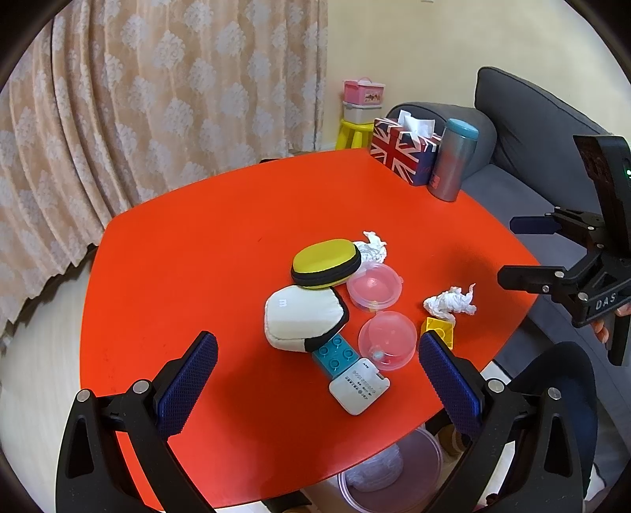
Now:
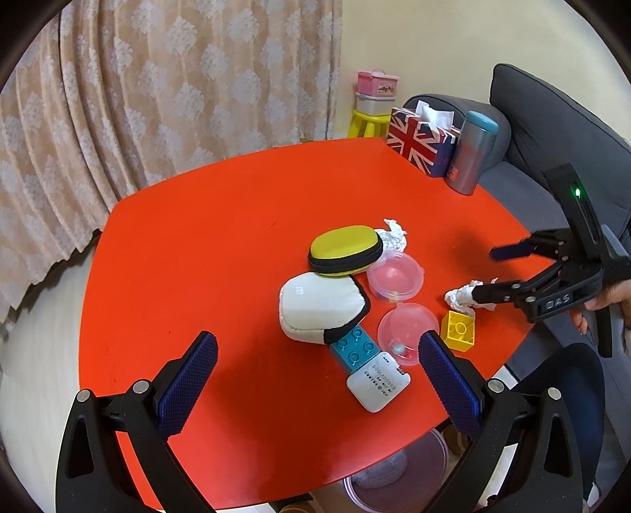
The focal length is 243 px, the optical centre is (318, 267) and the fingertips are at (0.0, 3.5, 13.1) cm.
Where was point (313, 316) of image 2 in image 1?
[295, 326]
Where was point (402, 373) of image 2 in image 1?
[382, 378]
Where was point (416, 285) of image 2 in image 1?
[394, 294]
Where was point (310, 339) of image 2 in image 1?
[292, 348]
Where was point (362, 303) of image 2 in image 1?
[341, 313]
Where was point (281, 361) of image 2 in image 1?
[267, 368]
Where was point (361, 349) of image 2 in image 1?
[341, 356]
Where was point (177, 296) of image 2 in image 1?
[172, 307]
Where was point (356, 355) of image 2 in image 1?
[336, 362]
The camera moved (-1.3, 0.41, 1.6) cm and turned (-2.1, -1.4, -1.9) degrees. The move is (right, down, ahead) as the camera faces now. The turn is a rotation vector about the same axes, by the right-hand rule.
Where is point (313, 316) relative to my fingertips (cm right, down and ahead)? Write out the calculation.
In image 1: (295, 326)
Lens distortion: small
With the camera's turn undone = (295, 326) rotated by (2.1, 1.4, 1.9) degrees = (299, 316)
Shift in x = 299 - 313 = -14 px
Pixels from centre = 299 - 318 = -19 px
Depth = (focal length · move right - pixels from centre · move ahead) / shift = (243 · (-1.3) - (-19) · 1.6) / (-14) = (-315.9 - (-30.4)) / (-14) = -285.5 / (-14) = 20.4 cm
Right of the camera = (x - centre x) · depth / focal length = (313 - 318) · 20.4 / 243 = -0.4 cm
Down from the camera = (y - centre y) · depth / focal length = (316 - 267) · 20.4 / 243 = 4.1 cm
Offset = (right, down, depth) - fingertips = (-0.4, 4.1, 20.4) - (0.0, 3.5, 13.1) = (-0.4, 0.6, 7.3) cm
Would the fingertips close on that exact spot? no
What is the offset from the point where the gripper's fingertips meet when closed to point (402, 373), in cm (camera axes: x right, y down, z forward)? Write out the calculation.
In image 1: (382, 378)
Lens distortion: too large to triangulate
Depth ≈ 18.8 cm
Right of the camera ≈ 7.4 cm
Down from the camera ≈ 9.3 cm
Offset = (right, down, depth) - fingertips = (7.4, 9.3, 18.8) - (0.0, 3.5, 13.1) = (7.4, 5.8, 5.7) cm
Would the fingertips close on that exact spot? no
